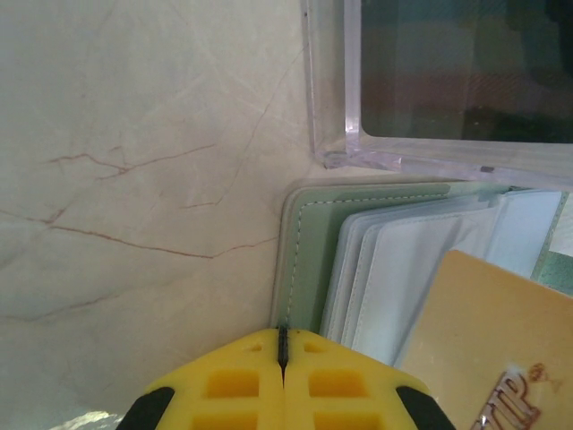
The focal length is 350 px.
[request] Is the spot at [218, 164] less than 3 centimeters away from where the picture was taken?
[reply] No
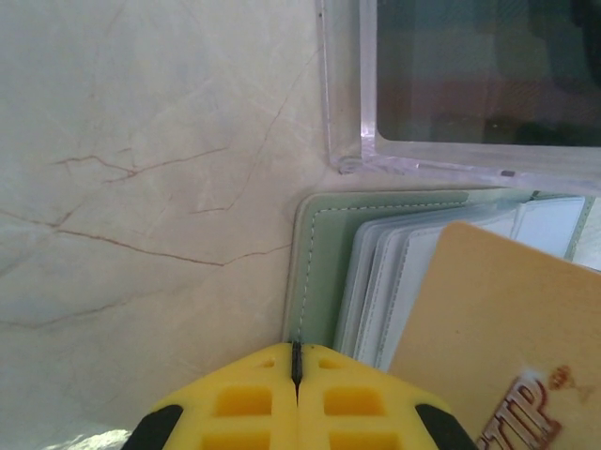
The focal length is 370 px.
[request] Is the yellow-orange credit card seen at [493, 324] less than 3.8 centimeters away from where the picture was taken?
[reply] No
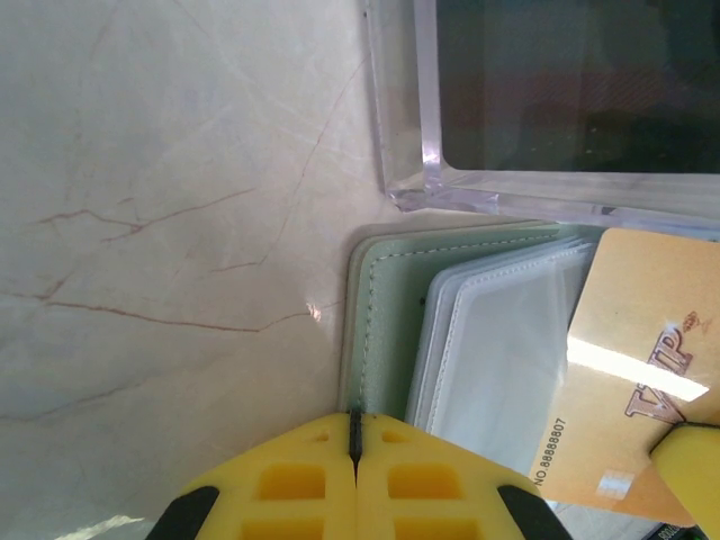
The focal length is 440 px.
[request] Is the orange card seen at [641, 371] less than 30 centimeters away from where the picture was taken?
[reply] Yes
